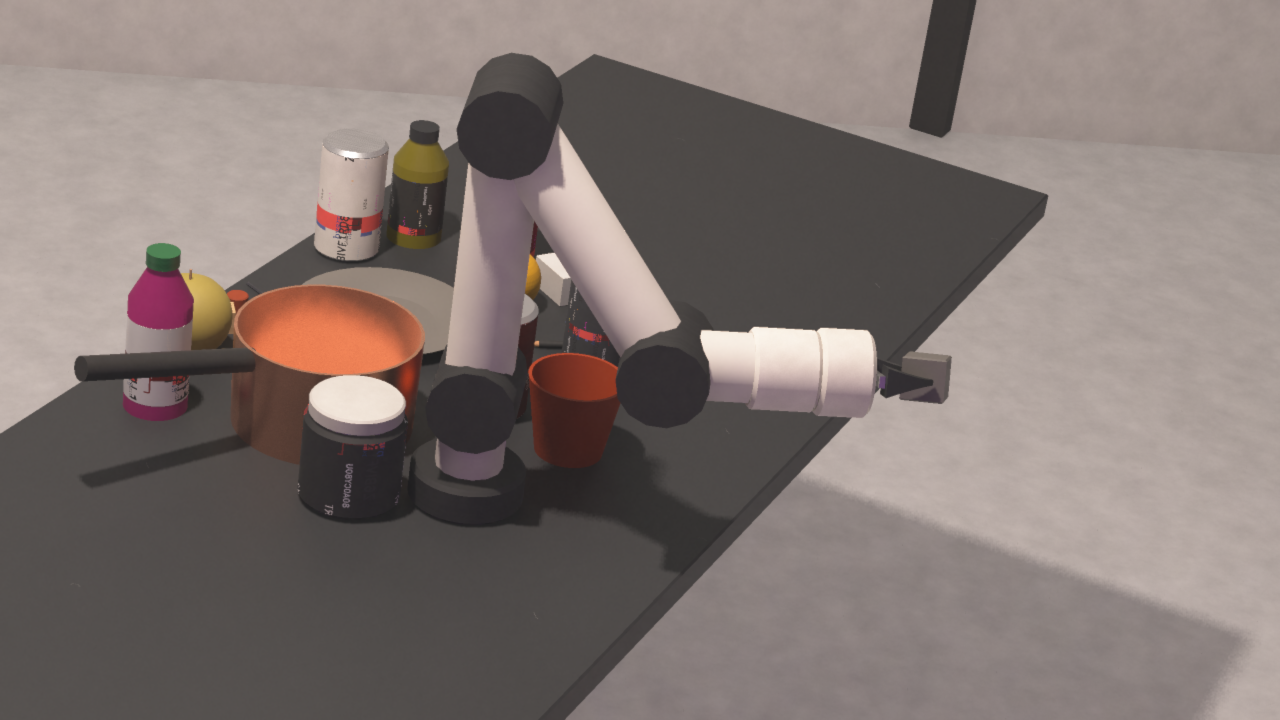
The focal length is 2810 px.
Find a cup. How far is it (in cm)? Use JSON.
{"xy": [572, 408], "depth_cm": 248.8}
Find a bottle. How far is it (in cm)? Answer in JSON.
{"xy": [418, 189], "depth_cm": 284.4}
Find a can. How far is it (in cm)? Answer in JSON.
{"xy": [351, 195], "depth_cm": 279.0}
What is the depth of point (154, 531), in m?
2.35
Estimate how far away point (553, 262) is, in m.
2.82
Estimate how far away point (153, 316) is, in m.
2.46
